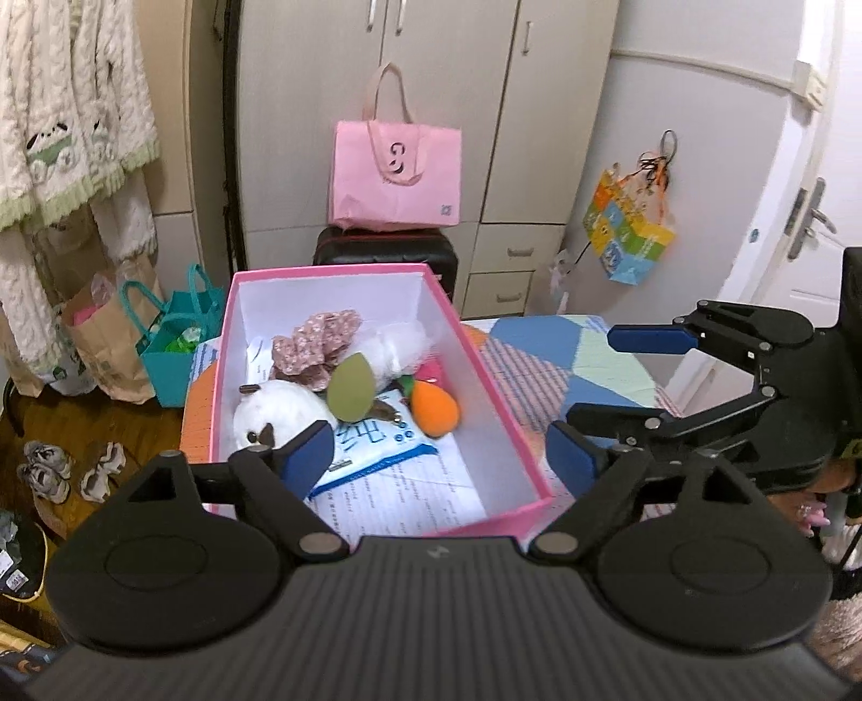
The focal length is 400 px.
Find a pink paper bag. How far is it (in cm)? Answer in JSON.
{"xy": [396, 173], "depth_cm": 91.8}
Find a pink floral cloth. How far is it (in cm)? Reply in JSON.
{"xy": [303, 358], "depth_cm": 30.6}
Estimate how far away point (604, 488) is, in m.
0.076
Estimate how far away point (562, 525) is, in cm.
6.5
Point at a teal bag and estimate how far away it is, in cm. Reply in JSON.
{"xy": [183, 305], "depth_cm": 97.9}
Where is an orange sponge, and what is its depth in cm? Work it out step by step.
Location: (435, 412)
Edge pixels: (412, 389), (452, 429)
Size in pixels = sqrt((452 - 412)**2 + (429 - 389)**2) = 57 px
True size ~ 5.1 cm
Depth = focal length * true size / size in pixels = 400 * 5.1 / 57 = 35.8 cm
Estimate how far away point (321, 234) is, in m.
1.021
